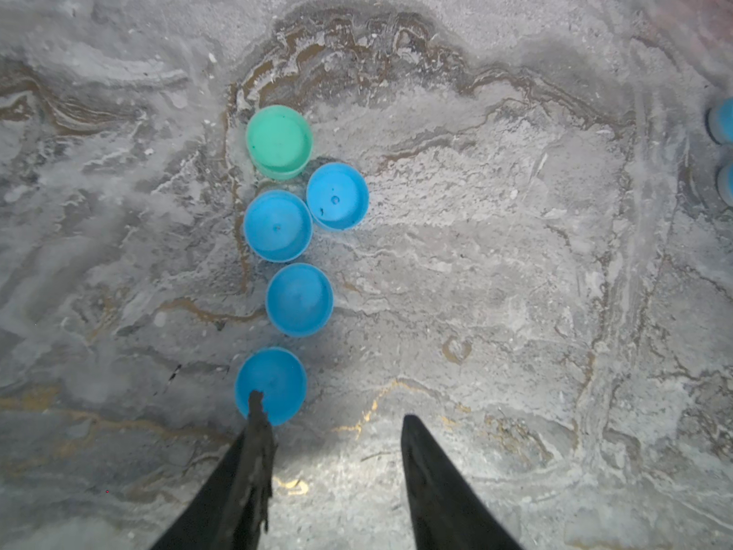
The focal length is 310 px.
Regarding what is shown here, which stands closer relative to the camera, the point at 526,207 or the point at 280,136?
the point at 280,136

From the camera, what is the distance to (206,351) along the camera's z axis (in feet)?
0.368

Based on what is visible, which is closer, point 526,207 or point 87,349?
point 87,349

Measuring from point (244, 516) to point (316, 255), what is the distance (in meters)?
0.082

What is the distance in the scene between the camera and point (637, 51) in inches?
7.65

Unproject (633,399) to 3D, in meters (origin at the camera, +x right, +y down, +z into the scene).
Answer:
(0.137, 0.060, 0.179)

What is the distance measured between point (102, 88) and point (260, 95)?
2.29 inches

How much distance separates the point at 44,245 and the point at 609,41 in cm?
29.3

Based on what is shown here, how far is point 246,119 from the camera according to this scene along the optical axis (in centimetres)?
12.0

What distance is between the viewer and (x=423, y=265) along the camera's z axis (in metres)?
0.144

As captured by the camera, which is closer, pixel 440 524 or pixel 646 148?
pixel 440 524

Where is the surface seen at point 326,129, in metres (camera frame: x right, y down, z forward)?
(-0.018, -0.060, 0.131)

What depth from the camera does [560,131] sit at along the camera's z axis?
0.173 m

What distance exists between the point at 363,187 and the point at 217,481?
0.341 feet

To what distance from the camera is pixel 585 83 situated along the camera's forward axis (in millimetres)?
180

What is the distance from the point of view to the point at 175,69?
0.367 feet

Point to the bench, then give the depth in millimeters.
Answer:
[522, 310], 160 millimeters

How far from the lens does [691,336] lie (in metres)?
0.194
